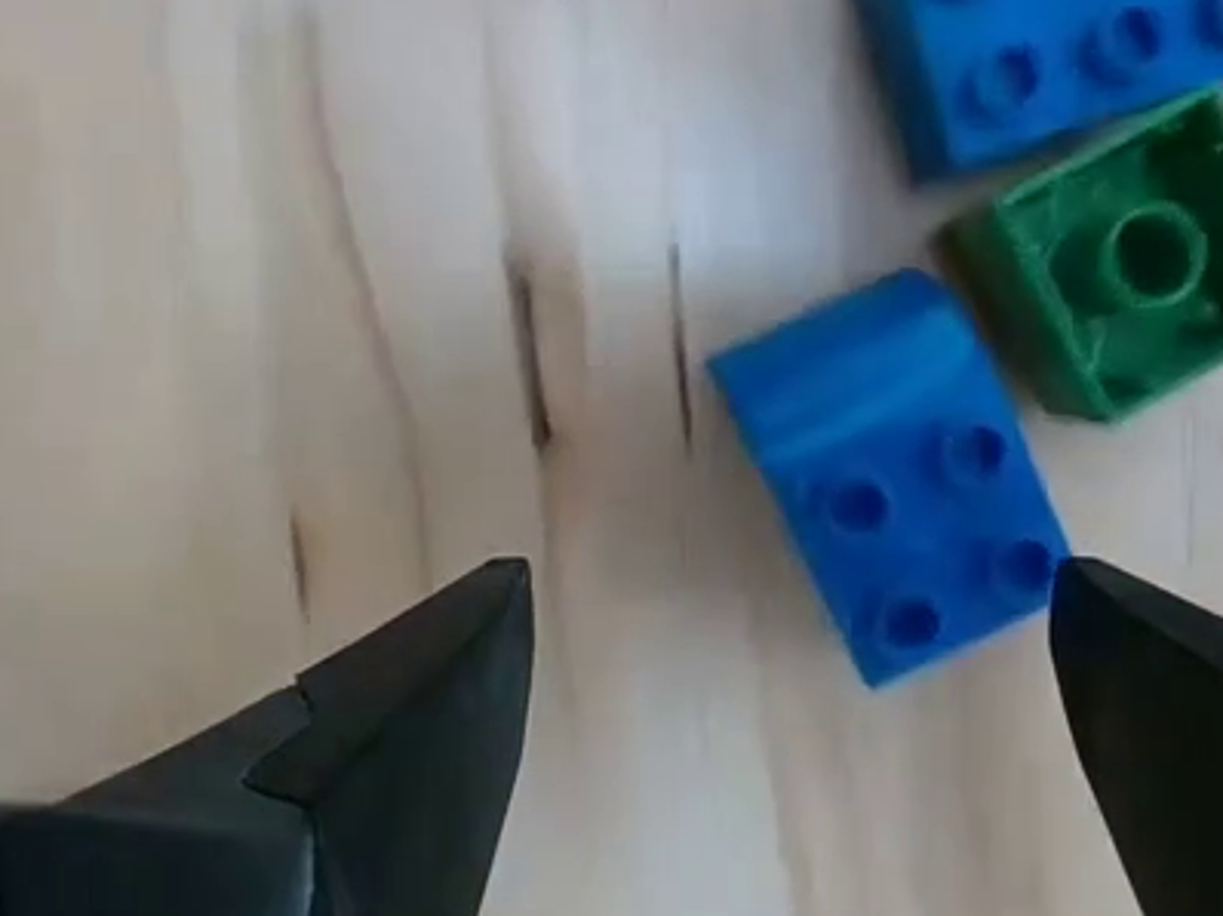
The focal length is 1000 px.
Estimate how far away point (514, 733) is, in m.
0.097
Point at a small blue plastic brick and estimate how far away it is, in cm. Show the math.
Pixel: (868, 398)
Endpoints: (822, 309), (984, 633)
Apparent size = sqrt((984 - 822)^2 + (633 - 309)^2) = 362 px
True size: about 4.6 cm
Distance = focal length * true size / apparent size = 1000 * 4.6 / 362 = 12.7 cm
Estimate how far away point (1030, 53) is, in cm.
12.0
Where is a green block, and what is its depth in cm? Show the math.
Pixel: (1126, 262)
Endpoints: (1074, 158), (1191, 377)
Apparent size = sqrt((1191 - 1074)^2 + (377 - 158)^2) = 248 px
True size: about 3.1 cm
Distance = focal length * true size / apparent size = 1000 * 3.1 / 248 = 12.5 cm
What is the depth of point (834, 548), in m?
0.123
